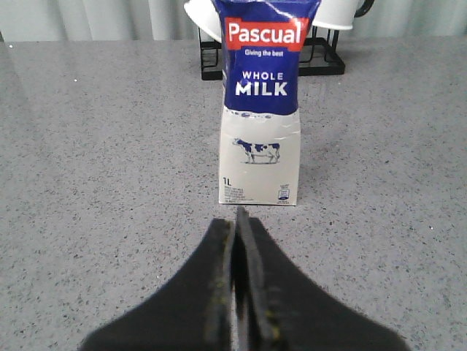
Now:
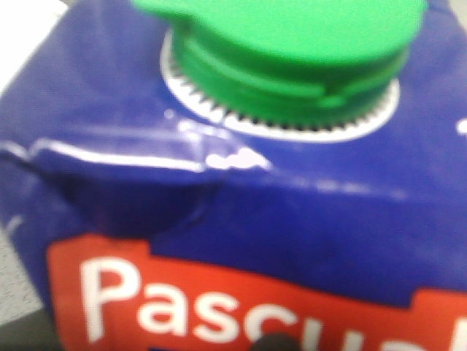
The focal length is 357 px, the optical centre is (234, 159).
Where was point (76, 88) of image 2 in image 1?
out of view
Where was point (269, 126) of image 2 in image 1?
out of view
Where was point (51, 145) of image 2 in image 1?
out of view
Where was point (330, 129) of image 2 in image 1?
out of view
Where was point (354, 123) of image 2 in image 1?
out of view
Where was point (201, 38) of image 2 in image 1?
out of view
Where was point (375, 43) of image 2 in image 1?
out of view
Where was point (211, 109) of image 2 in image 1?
out of view
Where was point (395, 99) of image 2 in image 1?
out of view
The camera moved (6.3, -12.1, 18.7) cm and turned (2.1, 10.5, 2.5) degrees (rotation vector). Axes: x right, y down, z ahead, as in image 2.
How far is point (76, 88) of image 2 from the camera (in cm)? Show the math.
Match in image 1: out of view, so can't triangulate
Estimated depth ≈ 7.0 cm
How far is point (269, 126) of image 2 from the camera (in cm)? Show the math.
Match in image 1: out of view, so can't triangulate
Estimated depth ≈ 6.9 cm
